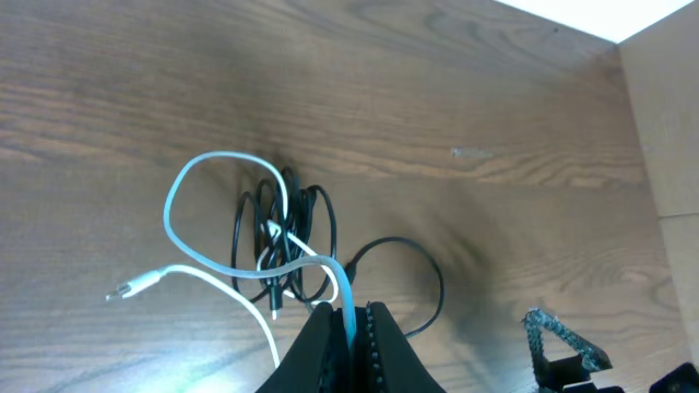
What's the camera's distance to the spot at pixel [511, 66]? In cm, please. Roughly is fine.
63 cm
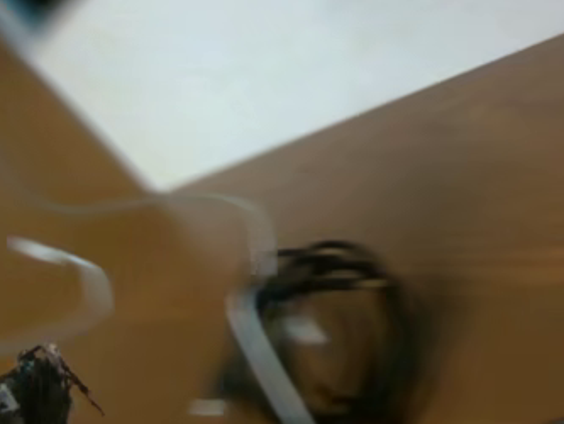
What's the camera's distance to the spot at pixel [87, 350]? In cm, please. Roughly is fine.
67 cm
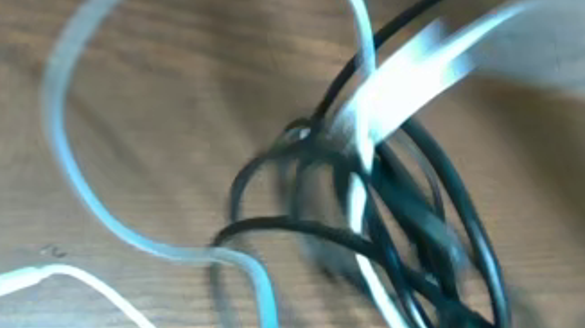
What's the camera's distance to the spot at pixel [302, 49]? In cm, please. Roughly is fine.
41 cm
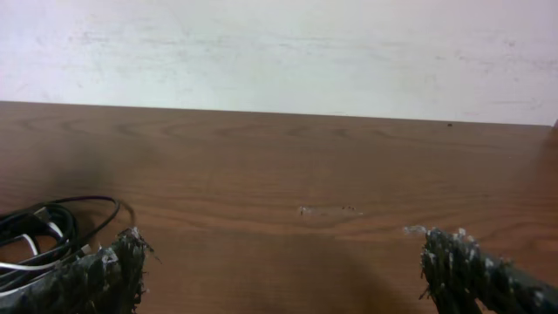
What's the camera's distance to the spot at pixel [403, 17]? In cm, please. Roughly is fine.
51 cm
